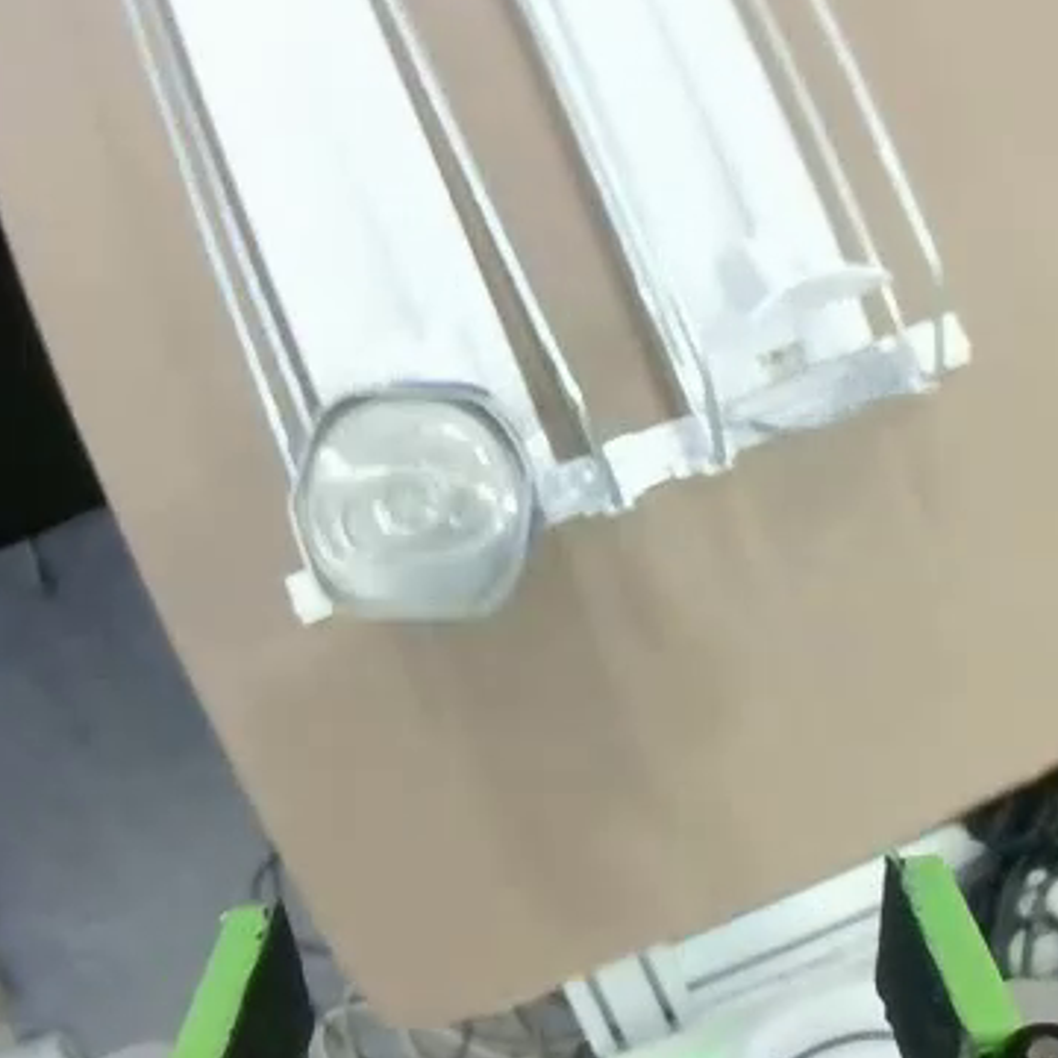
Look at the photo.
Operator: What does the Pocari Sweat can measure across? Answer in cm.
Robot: ~5.0 cm
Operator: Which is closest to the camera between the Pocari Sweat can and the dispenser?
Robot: the Pocari Sweat can
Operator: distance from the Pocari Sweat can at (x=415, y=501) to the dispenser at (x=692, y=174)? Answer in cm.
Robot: ~18.7 cm
